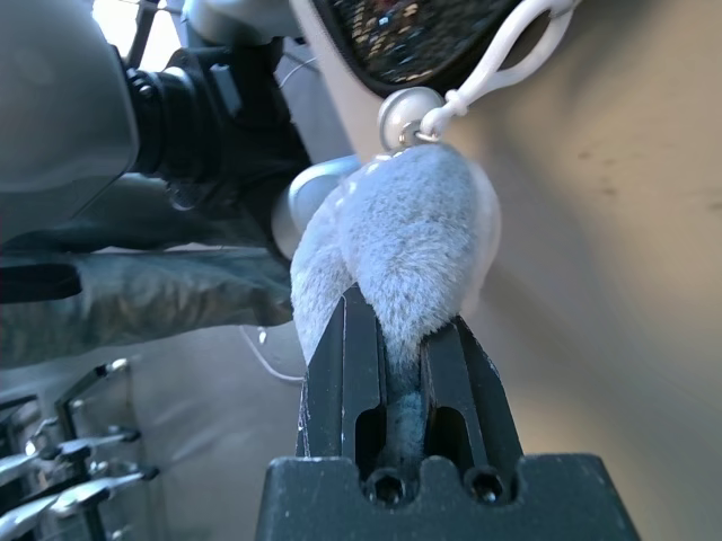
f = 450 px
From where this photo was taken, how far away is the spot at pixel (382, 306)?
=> I'd say 10.0cm.
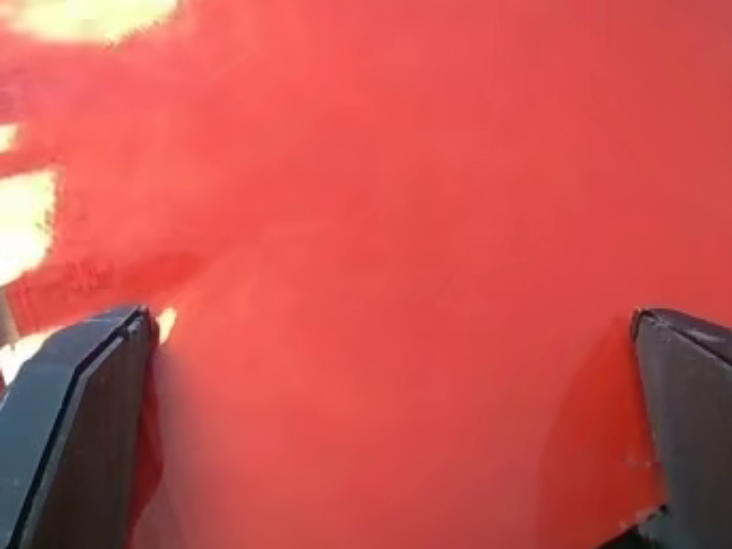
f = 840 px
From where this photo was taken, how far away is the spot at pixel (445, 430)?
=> I'd say 12.7cm.
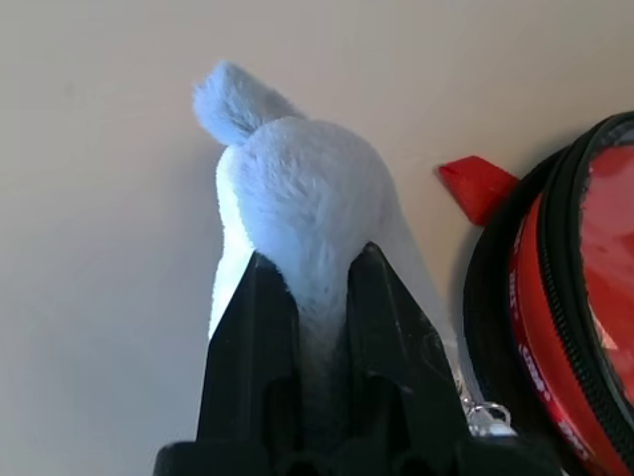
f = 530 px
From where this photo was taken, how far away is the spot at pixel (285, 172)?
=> I'd say 11.2cm.
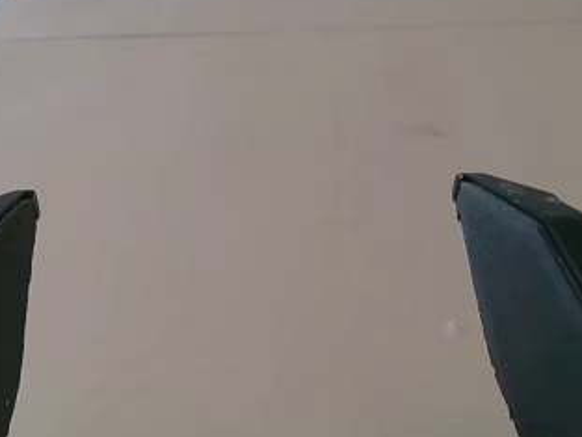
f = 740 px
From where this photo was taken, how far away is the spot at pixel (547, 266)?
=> I'd say 10.1cm.
